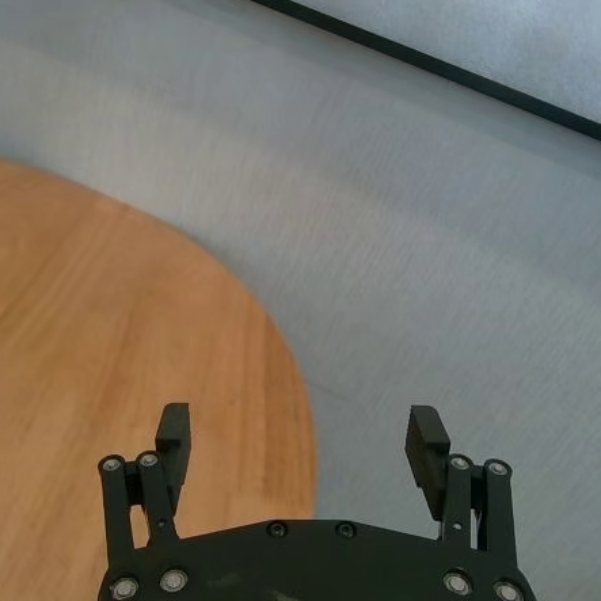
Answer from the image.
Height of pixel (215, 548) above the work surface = 157 millimeters.
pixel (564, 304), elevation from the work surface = 92 millimeters.
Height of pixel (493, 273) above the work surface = 92 millimeters.
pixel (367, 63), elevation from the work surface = 225 millimeters.
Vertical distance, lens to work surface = 253 millimeters.
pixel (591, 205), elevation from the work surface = 186 millimeters.
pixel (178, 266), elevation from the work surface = 0 millimeters.
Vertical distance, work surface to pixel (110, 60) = 141 millimeters.
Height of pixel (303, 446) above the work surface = 0 millimeters.
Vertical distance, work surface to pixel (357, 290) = 16 millimeters.
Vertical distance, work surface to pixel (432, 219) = 117 millimeters.
